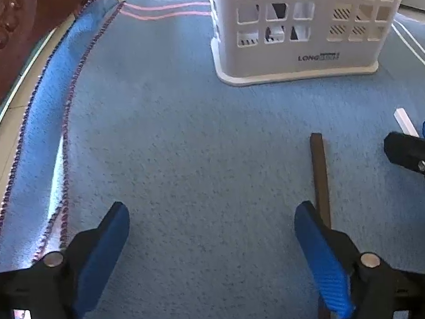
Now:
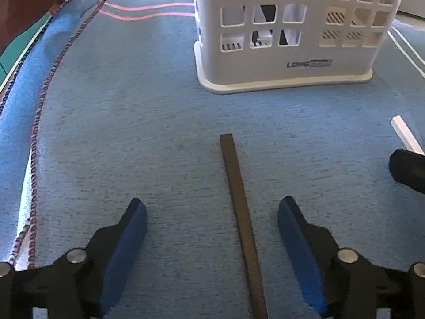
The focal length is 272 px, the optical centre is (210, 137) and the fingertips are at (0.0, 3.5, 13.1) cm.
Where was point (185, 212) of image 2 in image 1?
[209, 191]
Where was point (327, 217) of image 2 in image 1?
[337, 196]
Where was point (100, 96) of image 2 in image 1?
[127, 89]
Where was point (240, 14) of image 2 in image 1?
[254, 13]
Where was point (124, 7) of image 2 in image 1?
[143, 7]
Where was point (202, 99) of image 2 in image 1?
[222, 91]
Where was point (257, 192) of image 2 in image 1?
[274, 173]
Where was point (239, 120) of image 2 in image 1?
[257, 109]
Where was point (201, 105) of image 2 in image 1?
[221, 96]
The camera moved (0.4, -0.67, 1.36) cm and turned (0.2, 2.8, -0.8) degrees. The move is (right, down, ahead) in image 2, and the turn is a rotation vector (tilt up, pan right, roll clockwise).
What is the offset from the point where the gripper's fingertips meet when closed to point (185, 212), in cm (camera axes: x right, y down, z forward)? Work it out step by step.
Same point in image 1: (209, 191)
Lens distortion: too large to triangulate
Depth by eye ≈ 12.2 cm
Right of the camera ≈ -1.2 cm
Down from the camera ≈ 3.5 cm
Offset = (right, down, depth) − fingertips = (-1.2, 3.5, 12.2) − (0.0, 3.5, 13.1) = (-1.2, 0.0, -0.9) cm
Would the fingertips close on that exact spot? yes
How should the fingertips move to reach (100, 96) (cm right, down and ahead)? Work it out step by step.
Same point in image 1: (127, 89)
Lens distortion: too large to triangulate
Depth by eye ≈ 16.0 cm
Right of the camera ≈ -6.9 cm
Down from the camera ≈ -2.6 cm
Offset = (right, down, depth) − fingertips = (-6.9, -2.6, 16.0) − (0.0, 3.5, 13.1) = (-6.9, -6.1, 2.9) cm
Would the fingertips close on that exact spot? no
